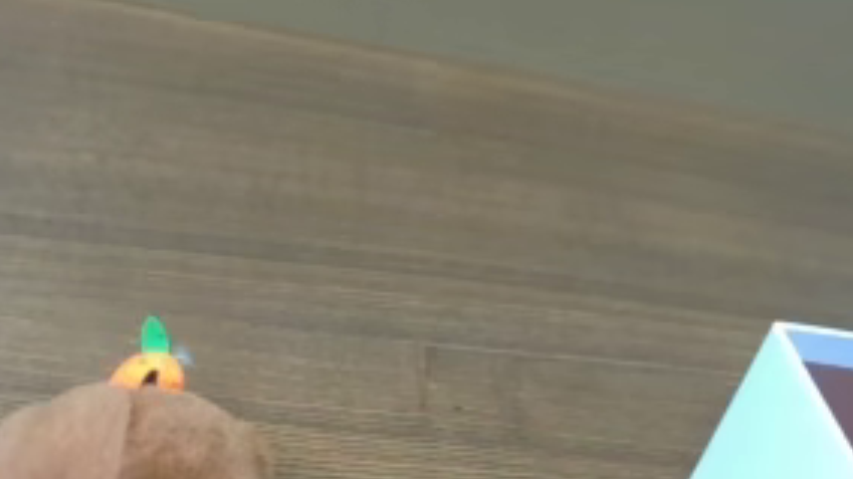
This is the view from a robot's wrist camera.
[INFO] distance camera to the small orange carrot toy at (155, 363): 27.8 centimeters
